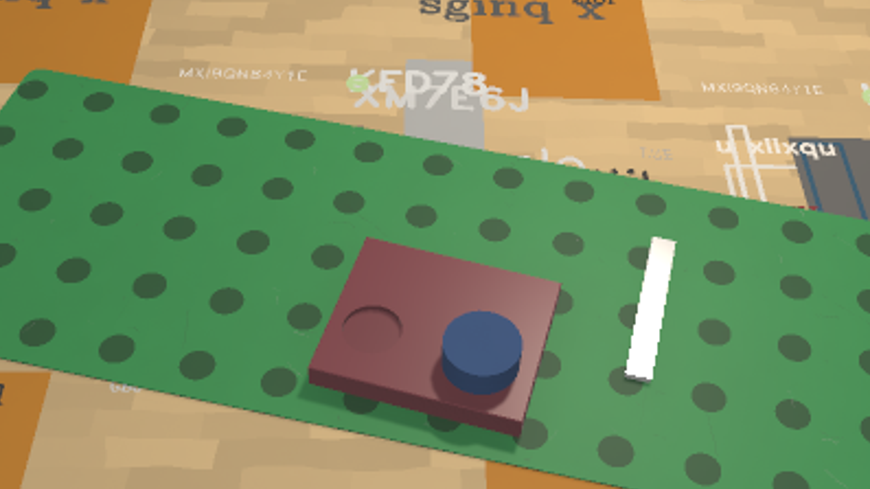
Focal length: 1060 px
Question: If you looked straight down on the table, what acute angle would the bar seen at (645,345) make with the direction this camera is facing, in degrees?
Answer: 14

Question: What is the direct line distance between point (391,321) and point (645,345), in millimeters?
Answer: 137

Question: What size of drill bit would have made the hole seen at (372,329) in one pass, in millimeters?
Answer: 32

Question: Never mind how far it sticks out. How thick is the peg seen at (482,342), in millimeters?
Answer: 41

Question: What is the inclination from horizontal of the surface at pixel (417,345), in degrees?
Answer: 0

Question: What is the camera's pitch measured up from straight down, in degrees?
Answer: 42

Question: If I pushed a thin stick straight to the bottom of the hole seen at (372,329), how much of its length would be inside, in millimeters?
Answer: 3

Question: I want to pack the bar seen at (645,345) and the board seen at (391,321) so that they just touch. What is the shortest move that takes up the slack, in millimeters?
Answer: 44

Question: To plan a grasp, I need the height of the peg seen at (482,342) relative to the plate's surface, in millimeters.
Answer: 17

